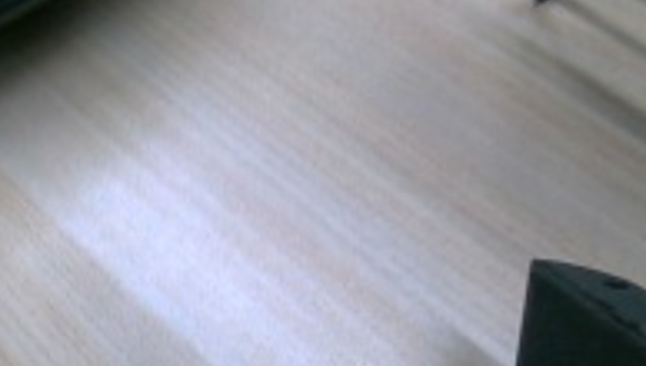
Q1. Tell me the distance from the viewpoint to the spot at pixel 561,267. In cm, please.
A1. 9.0 centimeters.

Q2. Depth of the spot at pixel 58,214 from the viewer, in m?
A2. 0.124 meters.

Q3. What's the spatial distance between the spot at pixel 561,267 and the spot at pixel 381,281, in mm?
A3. 38 millimeters.

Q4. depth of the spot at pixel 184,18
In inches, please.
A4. 5.8 inches.

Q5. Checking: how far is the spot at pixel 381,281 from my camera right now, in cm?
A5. 12.3 centimeters.

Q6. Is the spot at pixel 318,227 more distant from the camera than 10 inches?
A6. No.

